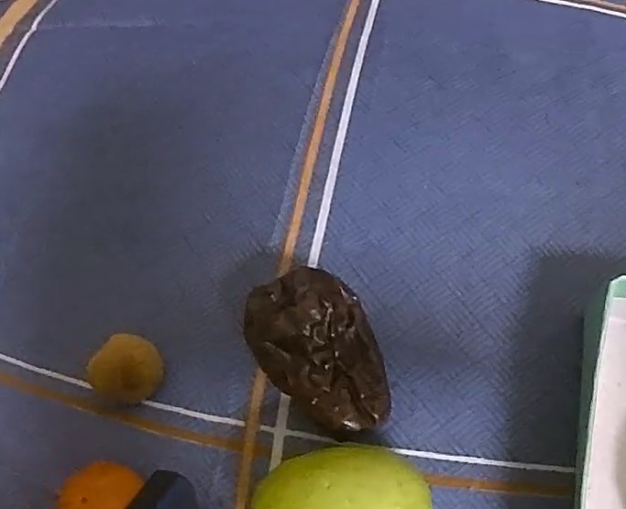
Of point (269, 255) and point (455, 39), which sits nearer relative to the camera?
point (269, 255)

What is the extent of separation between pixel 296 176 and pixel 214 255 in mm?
44

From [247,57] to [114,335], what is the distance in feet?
0.46

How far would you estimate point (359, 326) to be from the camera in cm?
17.3

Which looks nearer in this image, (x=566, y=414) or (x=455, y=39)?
(x=566, y=414)

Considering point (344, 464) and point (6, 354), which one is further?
point (6, 354)

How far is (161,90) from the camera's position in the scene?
25.2cm

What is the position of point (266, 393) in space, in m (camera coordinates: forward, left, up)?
(0.186, 0.017, -0.047)

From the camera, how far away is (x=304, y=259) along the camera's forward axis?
0.20 m

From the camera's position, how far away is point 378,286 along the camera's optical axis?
19.6cm

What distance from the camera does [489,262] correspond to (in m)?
0.19

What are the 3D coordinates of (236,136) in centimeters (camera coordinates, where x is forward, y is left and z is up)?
(23.3, 3.3, 5.0)

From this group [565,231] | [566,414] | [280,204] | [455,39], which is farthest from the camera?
[455,39]

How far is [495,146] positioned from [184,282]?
0.13 m

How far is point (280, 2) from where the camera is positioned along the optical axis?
268 mm

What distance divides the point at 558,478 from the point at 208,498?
0.12 metres

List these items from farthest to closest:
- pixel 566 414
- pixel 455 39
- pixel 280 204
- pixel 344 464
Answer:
pixel 455 39, pixel 280 204, pixel 566 414, pixel 344 464

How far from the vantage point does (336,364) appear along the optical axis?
16.6 centimetres

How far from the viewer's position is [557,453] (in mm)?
163

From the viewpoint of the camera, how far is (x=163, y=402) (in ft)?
0.62

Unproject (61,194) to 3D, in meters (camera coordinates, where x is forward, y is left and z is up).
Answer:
(0.236, 0.114, 0.028)

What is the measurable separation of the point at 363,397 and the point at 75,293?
12.5cm

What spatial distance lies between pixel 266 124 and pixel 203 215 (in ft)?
0.15
